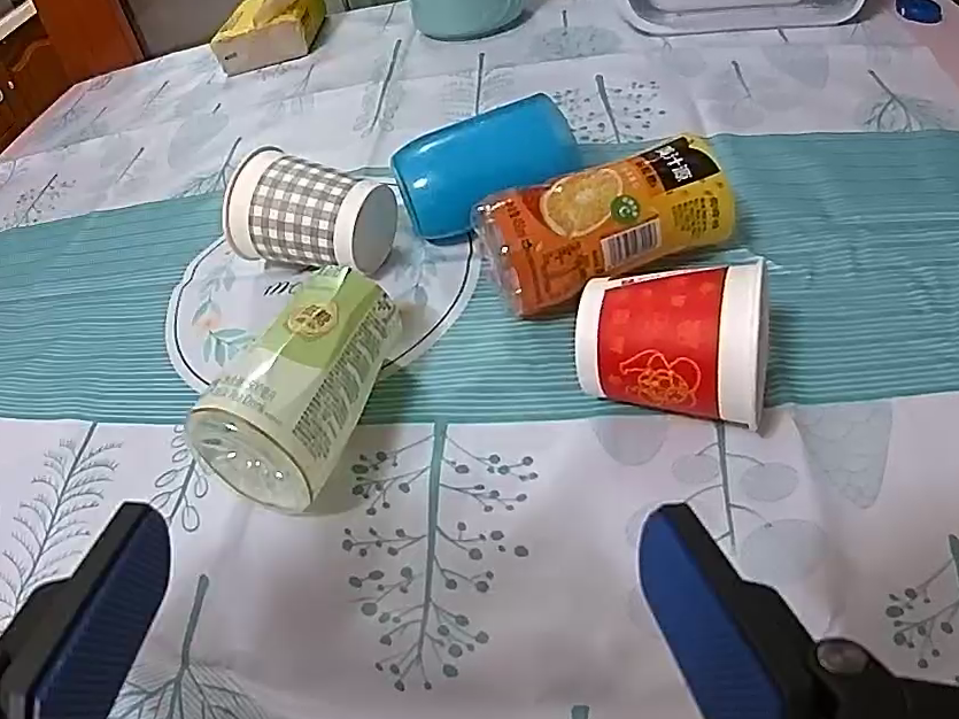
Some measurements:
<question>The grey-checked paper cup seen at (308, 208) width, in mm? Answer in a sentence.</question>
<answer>The grey-checked paper cup seen at (308, 208) measures 61 mm across.</answer>
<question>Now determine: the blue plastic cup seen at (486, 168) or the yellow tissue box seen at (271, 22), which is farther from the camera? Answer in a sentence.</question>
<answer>Of the blue plastic cup seen at (486, 168) and the yellow tissue box seen at (271, 22), the more distant from the viewpoint is the yellow tissue box.</answer>
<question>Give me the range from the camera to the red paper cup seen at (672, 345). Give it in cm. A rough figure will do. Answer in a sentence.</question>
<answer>The distance between the lens and the red paper cup seen at (672, 345) is 26 cm.</answer>
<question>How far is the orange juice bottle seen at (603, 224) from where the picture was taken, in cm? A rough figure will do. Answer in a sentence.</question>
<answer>The estimated depth of the orange juice bottle seen at (603, 224) from the camera is 32 cm.</answer>
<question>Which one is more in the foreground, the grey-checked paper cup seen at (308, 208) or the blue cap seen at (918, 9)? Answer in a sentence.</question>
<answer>Out of the grey-checked paper cup seen at (308, 208) and the blue cap seen at (918, 9), closest to the camera is the grey-checked paper cup.</answer>
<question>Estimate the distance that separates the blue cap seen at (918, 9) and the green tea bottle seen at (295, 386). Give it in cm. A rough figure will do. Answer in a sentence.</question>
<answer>Measured point to point, the blue cap seen at (918, 9) and the green tea bottle seen at (295, 386) are 67 cm apart.</answer>
